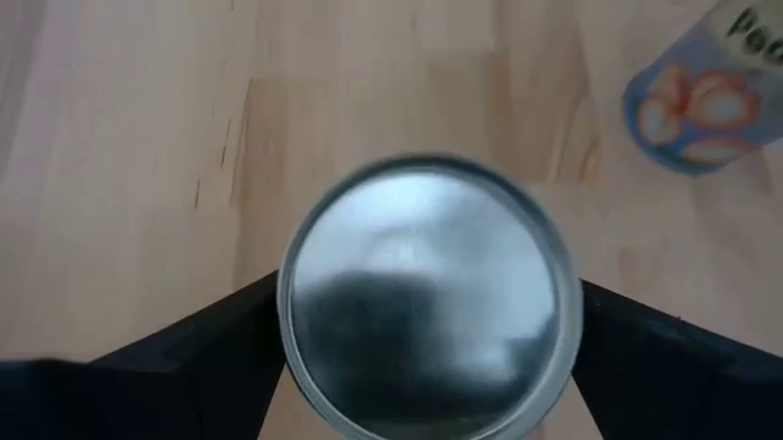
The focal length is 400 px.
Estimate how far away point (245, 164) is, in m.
0.194
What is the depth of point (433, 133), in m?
0.205
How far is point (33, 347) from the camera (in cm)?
16.6
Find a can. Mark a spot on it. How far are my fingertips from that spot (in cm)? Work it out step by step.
Where the fingertips would meet: at (430, 293), depth ≈ 11.0 cm
Can: at (431, 291), depth ≈ 8.7 cm
Forward = object depth - fingertip depth = 8.7 - 11.0 = -2.3 cm
Right of the fingertips ≈ -0.2 cm
Down from the fingertips ≈ -0.4 cm
Straight-line distance = sqrt(forward^2 + right^2 + down^2) = sqrt((-2.3)^2 + (-0.2)^2 + (-0.4)^2) = 2.3 cm
